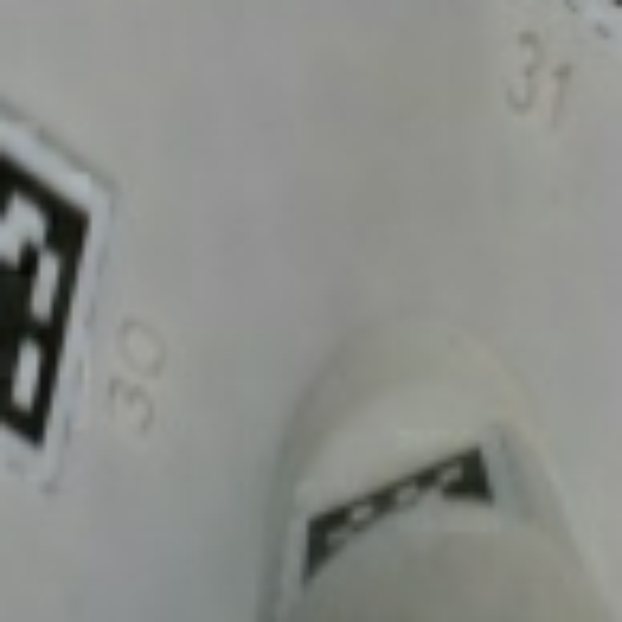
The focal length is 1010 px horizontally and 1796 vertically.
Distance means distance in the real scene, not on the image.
As the crow flies, the spot at (323, 80) to the spot at (349, 208) is 0.4 in.
The distance between the lens and the spot at (323, 80) is 5.5 in.
Seen from the camera, the spot at (137, 278) lies at a depth of 5.7 in.
The distance from the camera to the spot at (253, 35) is 5.5 in.
Looking through the camera, the spot at (605, 22) is about 5.5 in away.
The depth of the spot at (221, 16) is 5.5 in.
The depth at the spot at (349, 208) is 5.6 in.
